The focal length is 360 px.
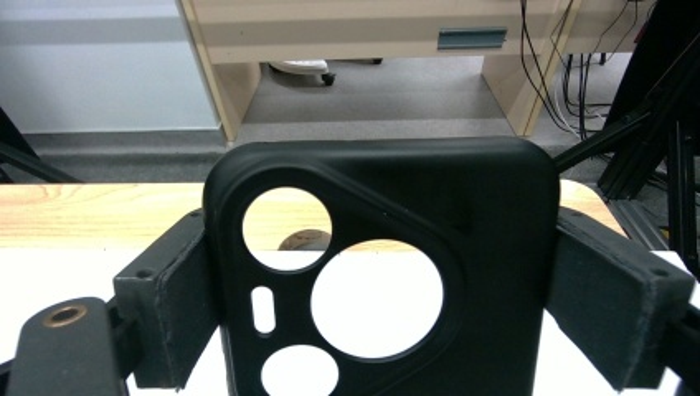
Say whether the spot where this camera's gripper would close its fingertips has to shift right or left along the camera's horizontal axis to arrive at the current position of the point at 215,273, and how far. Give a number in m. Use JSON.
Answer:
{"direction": "left", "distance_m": 0.039}

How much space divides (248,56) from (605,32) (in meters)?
1.17

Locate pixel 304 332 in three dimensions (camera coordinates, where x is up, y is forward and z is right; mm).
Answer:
(-31, 83, -10)

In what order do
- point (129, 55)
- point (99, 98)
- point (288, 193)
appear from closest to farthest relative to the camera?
point (288, 193) < point (129, 55) < point (99, 98)

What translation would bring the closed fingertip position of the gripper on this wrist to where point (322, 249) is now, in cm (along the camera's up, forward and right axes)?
(-3.4, 16.8, -2.9)

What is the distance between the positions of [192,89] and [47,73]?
0.50 metres

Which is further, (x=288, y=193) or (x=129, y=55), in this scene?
(x=129, y=55)

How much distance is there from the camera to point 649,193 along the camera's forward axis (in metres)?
1.18

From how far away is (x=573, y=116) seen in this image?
56.05 inches

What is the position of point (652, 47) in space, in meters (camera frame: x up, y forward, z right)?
(0.365, 0.861, 0.735)

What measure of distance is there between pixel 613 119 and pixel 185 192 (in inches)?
46.25

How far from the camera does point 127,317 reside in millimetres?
65

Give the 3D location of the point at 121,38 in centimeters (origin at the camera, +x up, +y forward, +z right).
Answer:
(52.2, 116.7, -74.6)

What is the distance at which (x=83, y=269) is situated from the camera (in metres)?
0.25

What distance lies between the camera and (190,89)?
129.4 centimetres

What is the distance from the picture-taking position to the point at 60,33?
116.0 cm

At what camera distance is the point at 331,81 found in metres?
1.78

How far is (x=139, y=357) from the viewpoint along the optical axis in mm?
66

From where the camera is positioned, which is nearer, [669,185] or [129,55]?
[669,185]

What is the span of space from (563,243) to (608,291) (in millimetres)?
13

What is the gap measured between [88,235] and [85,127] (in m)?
1.41

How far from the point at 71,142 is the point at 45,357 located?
179.6cm

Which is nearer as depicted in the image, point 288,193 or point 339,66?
point 288,193

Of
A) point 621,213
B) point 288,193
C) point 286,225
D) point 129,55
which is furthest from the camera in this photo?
point 129,55

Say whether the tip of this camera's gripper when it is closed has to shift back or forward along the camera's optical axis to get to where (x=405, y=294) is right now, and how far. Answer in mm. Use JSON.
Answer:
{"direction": "forward", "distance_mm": 115}

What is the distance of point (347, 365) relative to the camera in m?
0.09

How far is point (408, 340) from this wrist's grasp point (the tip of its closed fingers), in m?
0.12
